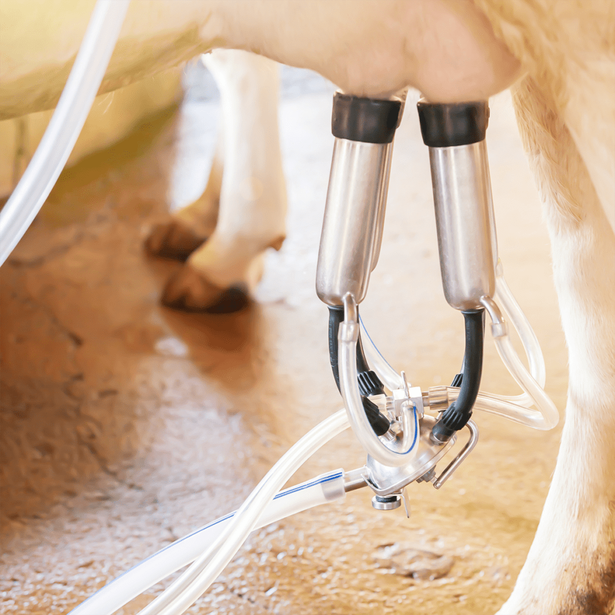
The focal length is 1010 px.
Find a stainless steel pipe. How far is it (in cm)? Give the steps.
Pixel: (465, 223)
Opposite edges: (459, 145), (471, 309)
Size in the image = sqrt((471 - 459)^2 + (309 - 145)^2) = 164 px
Actual size ≈ 13.8 cm
Distance from the camera = focal length * actual size / size in the image = 1010 * 13.8 / 164 = 85.0 cm
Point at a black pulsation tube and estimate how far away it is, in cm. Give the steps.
Pixel: (467, 381)
Opposite edges: (447, 439), (483, 309)
Size in the image = sqrt((483 - 447)^2 + (439 - 309)^2) = 135 px
Actual size ≈ 11.8 cm
Distance from the camera = focal length * actual size / size in the image = 1010 * 11.8 / 135 = 88.3 cm
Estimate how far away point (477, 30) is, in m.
0.808
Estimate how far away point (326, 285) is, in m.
0.863
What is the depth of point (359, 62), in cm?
83.2
